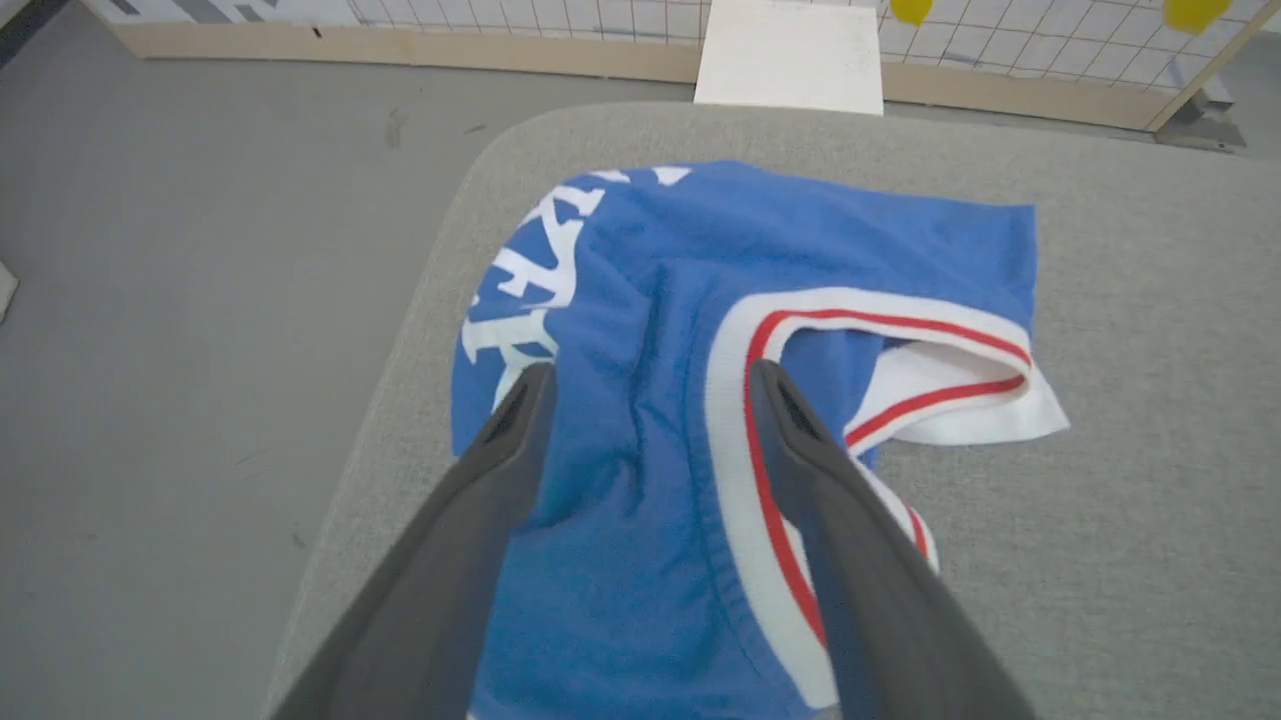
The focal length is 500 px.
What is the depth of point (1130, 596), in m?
0.147
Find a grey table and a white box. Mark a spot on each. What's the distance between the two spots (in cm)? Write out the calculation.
Grey table: at (1120, 559), depth ≈ 15.1 cm
White box: at (790, 55), depth ≈ 57.3 cm
Difference across the image ≈ 41.0 cm
Depth difference = 57.3 − 15.1 = 42.2 cm
Straight-line distance = √(difference across the image² + depth difference²) = √(41.0² + 42.2²) = 58.8 cm
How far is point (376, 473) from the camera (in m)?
0.206
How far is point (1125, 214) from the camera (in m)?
0.208
